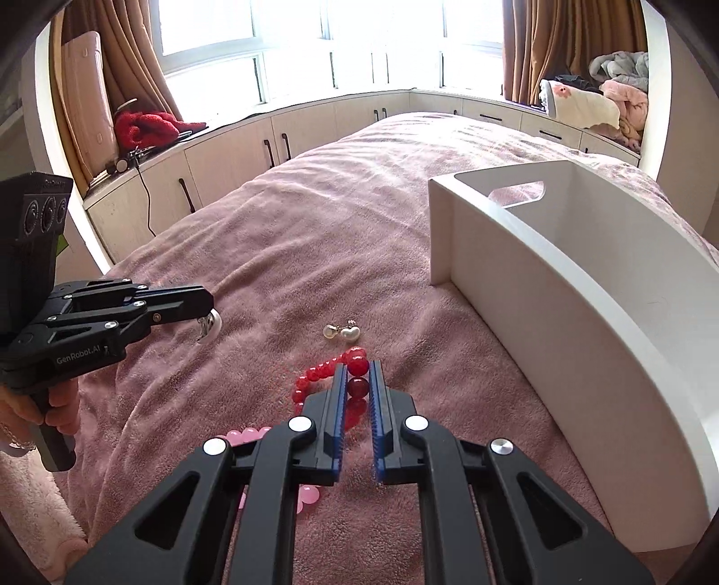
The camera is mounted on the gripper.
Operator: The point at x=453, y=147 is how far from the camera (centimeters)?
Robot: 43.8 centimeters
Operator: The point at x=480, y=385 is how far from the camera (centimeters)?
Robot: 16.2 centimeters
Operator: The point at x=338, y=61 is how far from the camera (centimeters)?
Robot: 149.8 centimeters
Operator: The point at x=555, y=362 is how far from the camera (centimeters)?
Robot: 12.1 centimeters
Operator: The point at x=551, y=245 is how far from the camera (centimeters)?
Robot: 10.5 centimeters
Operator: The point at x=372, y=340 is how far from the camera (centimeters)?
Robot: 19.8 centimeters
